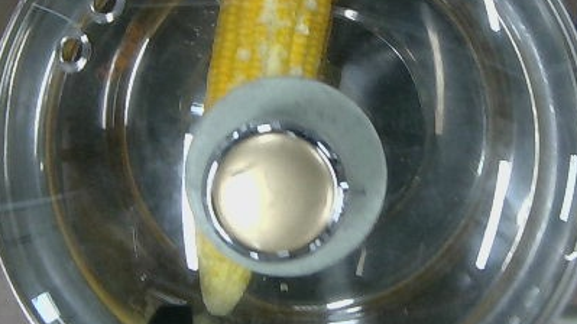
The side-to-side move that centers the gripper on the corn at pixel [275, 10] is 4.4 cm to the left.
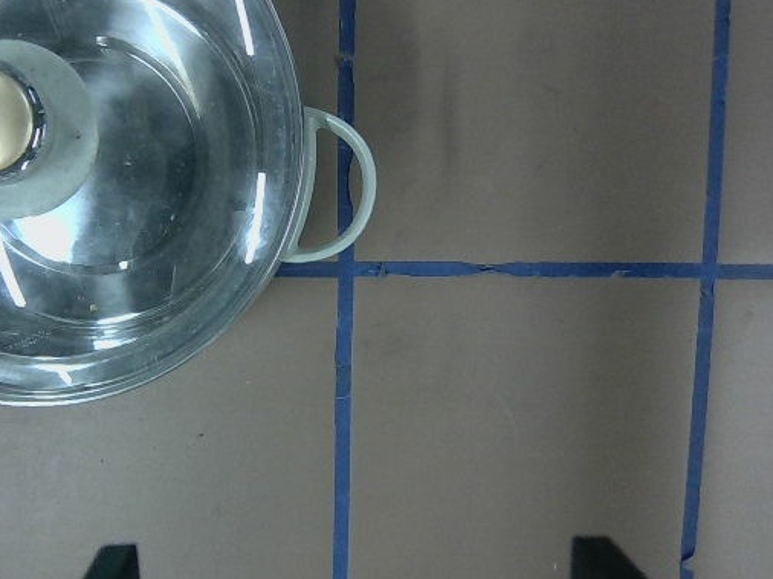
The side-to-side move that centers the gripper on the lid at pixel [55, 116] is 10.4 cm to the left.
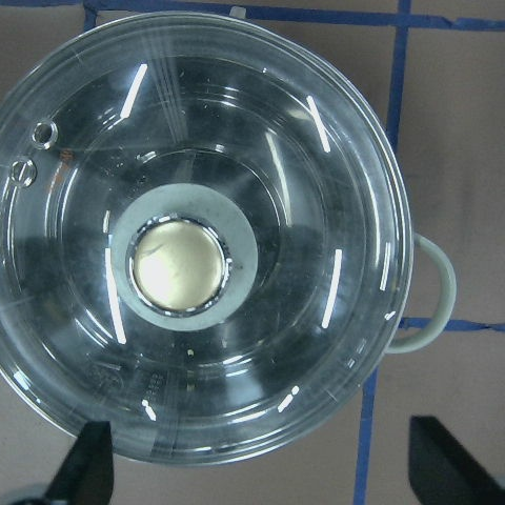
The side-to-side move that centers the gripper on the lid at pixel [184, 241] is 2.7 cm to the left.
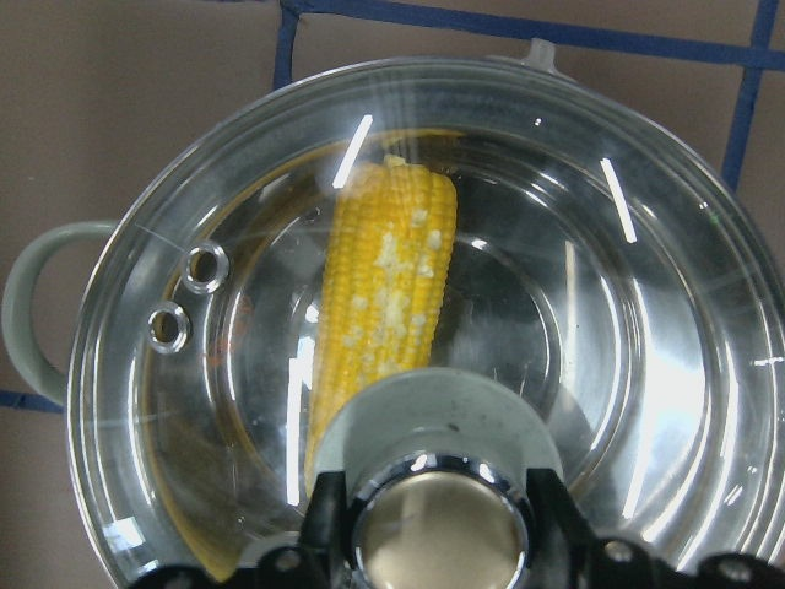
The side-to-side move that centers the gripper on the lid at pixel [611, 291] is 8.2 cm to the right.
